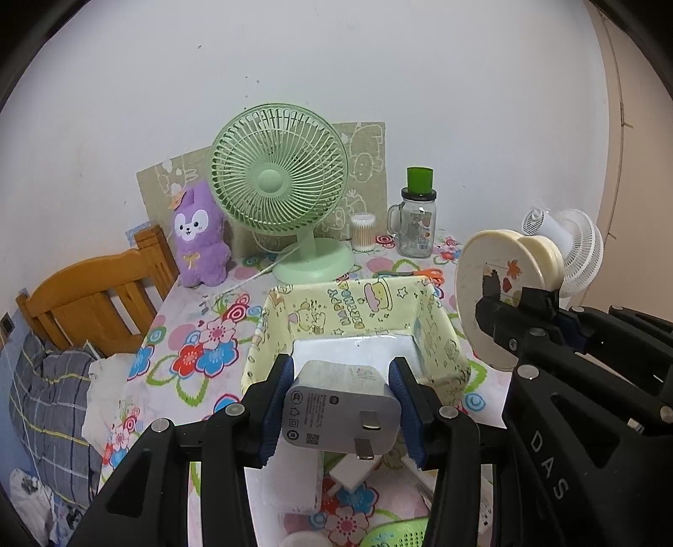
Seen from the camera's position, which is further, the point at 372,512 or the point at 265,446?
the point at 372,512

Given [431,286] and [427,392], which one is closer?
[427,392]

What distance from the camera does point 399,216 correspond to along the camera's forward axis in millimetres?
530

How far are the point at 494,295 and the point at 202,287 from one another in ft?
1.840

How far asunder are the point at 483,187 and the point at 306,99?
1.705ft

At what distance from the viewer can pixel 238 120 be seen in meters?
0.284

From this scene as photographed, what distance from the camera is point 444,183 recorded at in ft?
1.933

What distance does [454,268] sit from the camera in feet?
1.612

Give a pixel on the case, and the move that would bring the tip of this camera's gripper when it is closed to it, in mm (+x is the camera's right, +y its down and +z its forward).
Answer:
(505, 290), offset (83, -37, -21)

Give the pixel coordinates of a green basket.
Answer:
[399, 535]

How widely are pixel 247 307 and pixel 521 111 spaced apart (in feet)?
2.924

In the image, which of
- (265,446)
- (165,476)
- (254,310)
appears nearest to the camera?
(165,476)

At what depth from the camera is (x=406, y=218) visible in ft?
1.613

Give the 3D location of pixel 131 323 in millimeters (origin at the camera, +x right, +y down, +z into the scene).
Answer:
(-680, 96, 644)

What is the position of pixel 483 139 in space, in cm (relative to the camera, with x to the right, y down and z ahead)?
(38.4, -41.3, 52.1)

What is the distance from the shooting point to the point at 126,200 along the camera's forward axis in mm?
455

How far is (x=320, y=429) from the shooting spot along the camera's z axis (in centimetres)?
9.2

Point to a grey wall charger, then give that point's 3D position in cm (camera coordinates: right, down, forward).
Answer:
(343,411), at (0.2, 4.5, 9.3)

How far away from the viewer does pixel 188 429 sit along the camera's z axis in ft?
0.216

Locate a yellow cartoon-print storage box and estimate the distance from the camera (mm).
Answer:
(437, 336), 255 mm

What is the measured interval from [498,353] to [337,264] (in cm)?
40.0

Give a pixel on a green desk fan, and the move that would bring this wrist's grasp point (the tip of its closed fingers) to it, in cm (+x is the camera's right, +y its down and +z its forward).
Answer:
(280,181), offset (-8.1, -19.1, 19.8)
